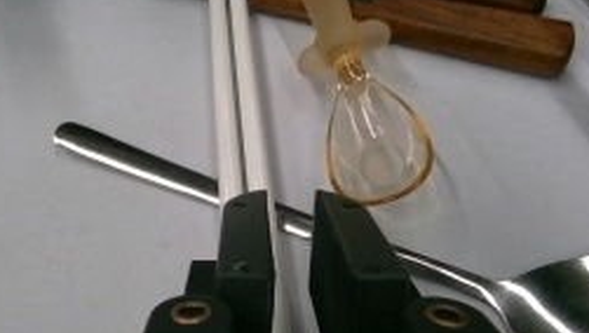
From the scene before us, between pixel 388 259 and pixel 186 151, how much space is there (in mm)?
92

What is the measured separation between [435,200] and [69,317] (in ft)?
0.335

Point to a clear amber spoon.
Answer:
(376, 148)

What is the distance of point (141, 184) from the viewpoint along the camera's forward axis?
14.7cm

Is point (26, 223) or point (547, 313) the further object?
point (26, 223)

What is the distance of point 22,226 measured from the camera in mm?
141

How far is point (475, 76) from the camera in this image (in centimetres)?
16.1

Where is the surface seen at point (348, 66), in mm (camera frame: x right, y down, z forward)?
(14, -28, 146)

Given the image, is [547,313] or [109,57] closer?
[547,313]

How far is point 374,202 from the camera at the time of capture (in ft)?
0.442

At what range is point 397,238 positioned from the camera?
5.35 inches

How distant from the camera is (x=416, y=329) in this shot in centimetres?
6.4

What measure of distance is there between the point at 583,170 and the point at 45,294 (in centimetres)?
14.8

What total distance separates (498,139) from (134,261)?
10.6 cm

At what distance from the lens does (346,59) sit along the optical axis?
146mm

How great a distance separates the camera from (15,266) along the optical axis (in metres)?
0.135

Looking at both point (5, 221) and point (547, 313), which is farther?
point (5, 221)

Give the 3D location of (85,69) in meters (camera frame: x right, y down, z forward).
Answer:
(-0.072, -0.034, 0.171)
